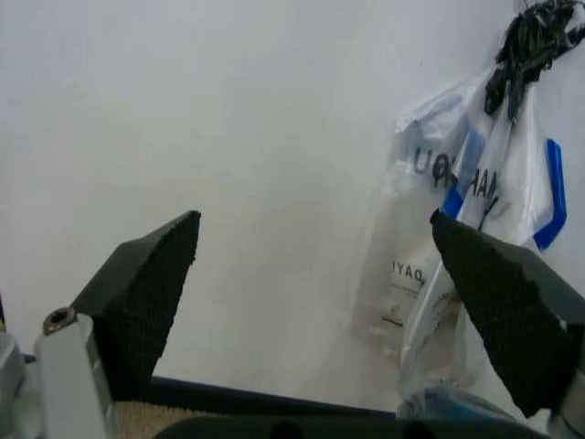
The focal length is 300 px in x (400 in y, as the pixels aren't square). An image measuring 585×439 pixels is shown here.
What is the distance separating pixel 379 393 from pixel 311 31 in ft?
1.711

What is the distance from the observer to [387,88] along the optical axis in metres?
0.443

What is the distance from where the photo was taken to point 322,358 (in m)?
0.578

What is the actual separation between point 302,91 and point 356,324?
12.42 inches

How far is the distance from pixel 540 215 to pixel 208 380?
58.5 centimetres

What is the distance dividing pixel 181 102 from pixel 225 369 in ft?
1.248

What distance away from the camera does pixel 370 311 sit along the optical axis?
525 millimetres

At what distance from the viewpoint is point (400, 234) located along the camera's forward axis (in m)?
0.486

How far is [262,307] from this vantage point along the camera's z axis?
0.544 meters

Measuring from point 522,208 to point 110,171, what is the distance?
60.7 cm

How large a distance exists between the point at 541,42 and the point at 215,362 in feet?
2.121

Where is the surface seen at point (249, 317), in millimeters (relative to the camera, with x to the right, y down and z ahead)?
(-77, 135, 550)

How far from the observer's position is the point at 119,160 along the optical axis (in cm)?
46.8

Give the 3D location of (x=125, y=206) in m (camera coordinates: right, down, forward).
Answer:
(-0.273, -0.018, 0.488)

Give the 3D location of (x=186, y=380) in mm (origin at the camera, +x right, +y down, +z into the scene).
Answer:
(-207, 239, 589)

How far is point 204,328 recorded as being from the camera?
21.86 inches

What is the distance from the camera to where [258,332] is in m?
0.559

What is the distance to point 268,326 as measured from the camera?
1.825ft
